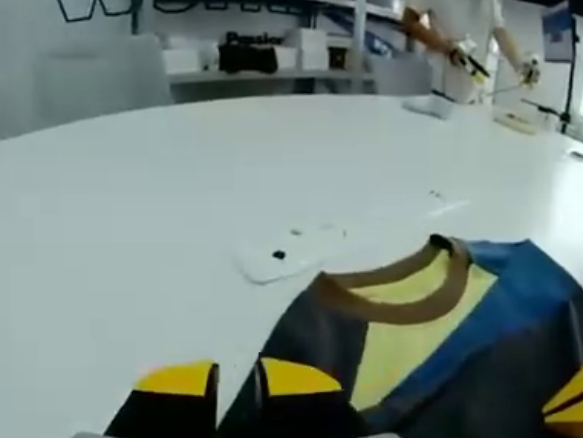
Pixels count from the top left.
The distance between the camera and pixel (141, 40) comes out to 87.2 centimeters.
Pixel (117, 409) sits 12.2 centimeters from the camera.
Relative to the camera, pixel (69, 281) sits at a depth of 19.0 centimeters.
The estimated depth of pixel (401, 405) from the camera is 13.6 centimeters.
Of the pair pixel (106, 232) and pixel (0, 71), the one farther out is pixel (0, 71).
From where the picture was taken, pixel (179, 199) is about 30.4 centimeters away.
